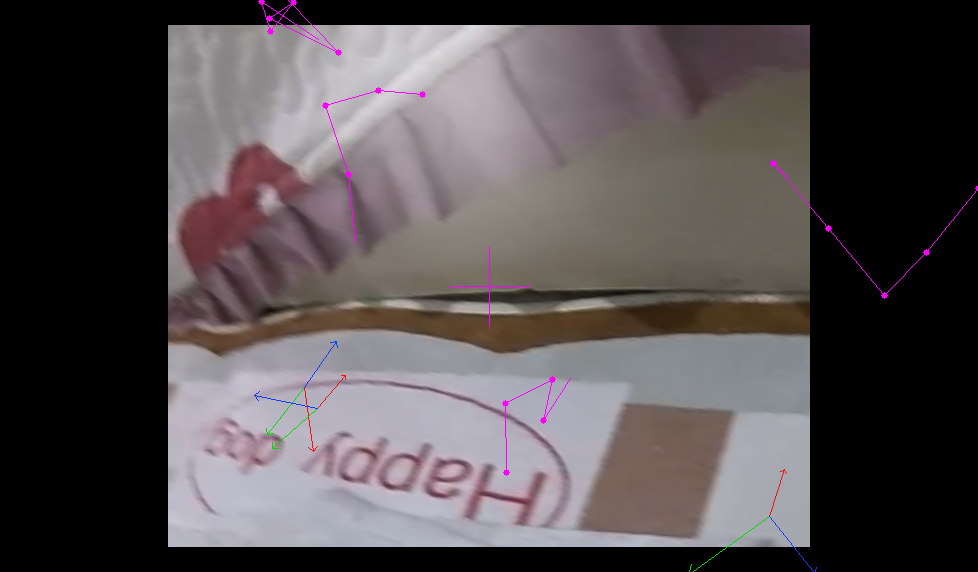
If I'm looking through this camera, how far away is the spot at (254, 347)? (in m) 0.456
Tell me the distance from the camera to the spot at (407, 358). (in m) 0.352
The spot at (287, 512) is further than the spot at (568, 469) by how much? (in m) 0.066
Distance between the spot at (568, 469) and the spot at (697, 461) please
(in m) 0.050
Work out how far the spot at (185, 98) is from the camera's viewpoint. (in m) 0.321
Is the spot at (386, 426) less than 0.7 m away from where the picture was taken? Yes
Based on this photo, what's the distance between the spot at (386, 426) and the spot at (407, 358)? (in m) 0.042
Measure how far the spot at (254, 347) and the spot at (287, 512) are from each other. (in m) 0.167
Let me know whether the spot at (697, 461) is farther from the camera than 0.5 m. No
